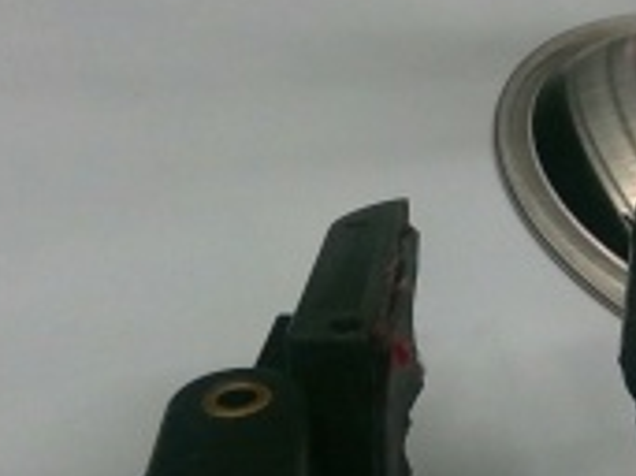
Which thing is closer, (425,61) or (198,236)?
(198,236)

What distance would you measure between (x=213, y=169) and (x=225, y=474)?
0.433 feet

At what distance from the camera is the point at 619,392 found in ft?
0.470

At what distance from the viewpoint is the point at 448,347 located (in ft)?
0.498

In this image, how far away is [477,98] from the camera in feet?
0.693

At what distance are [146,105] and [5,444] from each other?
0.095 metres

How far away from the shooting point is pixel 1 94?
0.210 meters

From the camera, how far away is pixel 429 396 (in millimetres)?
144

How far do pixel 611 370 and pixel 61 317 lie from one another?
0.341 feet

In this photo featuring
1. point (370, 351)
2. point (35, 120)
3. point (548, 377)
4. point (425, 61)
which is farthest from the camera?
point (425, 61)

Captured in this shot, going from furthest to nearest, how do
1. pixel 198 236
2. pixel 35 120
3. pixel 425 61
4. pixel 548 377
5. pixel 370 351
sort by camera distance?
pixel 425 61, pixel 35 120, pixel 198 236, pixel 548 377, pixel 370 351

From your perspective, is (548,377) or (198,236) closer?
(548,377)

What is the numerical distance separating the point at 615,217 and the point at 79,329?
112 millimetres

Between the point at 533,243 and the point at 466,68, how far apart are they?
6.9cm

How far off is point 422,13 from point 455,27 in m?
0.012

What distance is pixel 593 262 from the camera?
6.42 inches

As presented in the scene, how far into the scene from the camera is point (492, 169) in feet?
0.624

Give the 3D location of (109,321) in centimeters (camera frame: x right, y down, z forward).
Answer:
(-3.8, 1.6, 15.8)

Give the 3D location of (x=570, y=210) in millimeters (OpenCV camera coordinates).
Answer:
(56, -6, 174)

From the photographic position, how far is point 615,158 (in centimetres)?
18.7

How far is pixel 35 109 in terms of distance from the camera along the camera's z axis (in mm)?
206

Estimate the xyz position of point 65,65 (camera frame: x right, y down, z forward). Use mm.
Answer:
(-64, -44, 220)

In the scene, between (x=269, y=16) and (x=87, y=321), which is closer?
(x=87, y=321)
